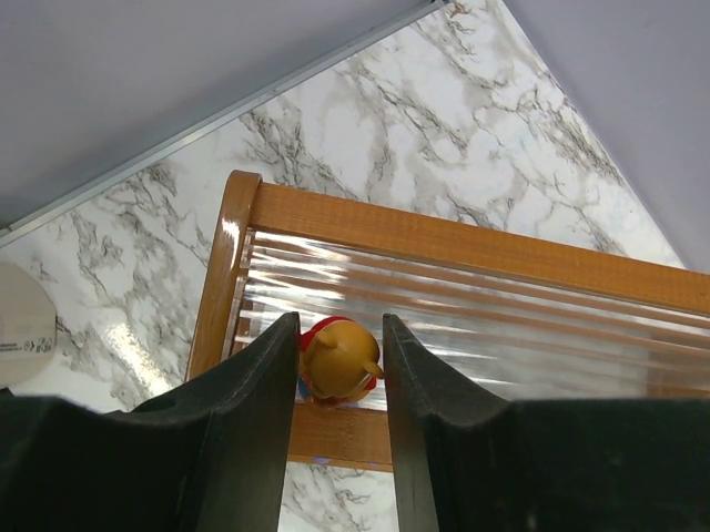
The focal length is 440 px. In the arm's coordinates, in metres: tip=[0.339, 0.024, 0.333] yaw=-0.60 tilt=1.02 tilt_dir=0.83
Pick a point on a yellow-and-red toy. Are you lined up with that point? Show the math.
Yellow-and-red toy: at (338, 370)
Going straight down, the gripper lands at: (339, 326)
Error right in the image ~ -0.002 m
Error up in the image ~ -0.013 m
Image right, in the arm's axes = (cos(yaw), sin(yaw)) = (cos(-0.60), sin(-0.60)) = (0.825, -0.565)
Image up, in the arm's axes = (-sin(yaw), cos(yaw)) = (0.565, 0.825)
Move = error right * image right + error up * image up = -0.002 * (0.825, -0.565) + (-0.013) * (0.565, 0.825) = (-0.009, -0.010) m
Goal = tip + move = (0.339, 0.024) + (-0.009, -0.010) = (0.330, 0.014) m
Length of the move = sqrt((-0.009)**2 + (-0.010)**2) = 0.013 m
Lined up (within 0.02 m)? 0.013 < 0.02, so yes
